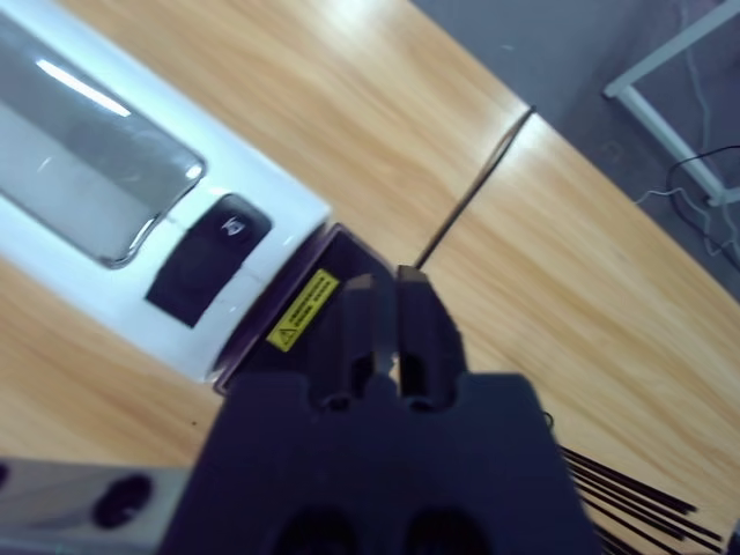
1. Tell me how far into the scene the spot at 93,364 sits, measured from the camera.
(A) 0.30m
(B) 1.86m
(C) 0.55m
(D) 1.01m
A
2. the spot at 609,248 or the spot at 249,112 nearer to camera
(A) the spot at 249,112
(B) the spot at 609,248
A
3. Find the depth of the spot at 112,222.
(A) 0.37m
(B) 0.21m
(C) 0.12m
(D) 0.06m
C
4. The spot at 413,100 — depth?
(A) 0.55m
(B) 0.27m
(C) 0.79m
(D) 0.39m
D
5. Calculate the distance from the spot at 463,142 to the spot at 526,87.
(A) 1.20m
(B) 0.81m
A
6. The spot at 526,87 vs the spot at 463,142: is the first one nearer the camera?
(A) No
(B) Yes
A
7. Can you measure the spot at 413,100 to the spot at 249,112?
(A) 0.06m
(B) 0.11m
(C) 0.18m
C
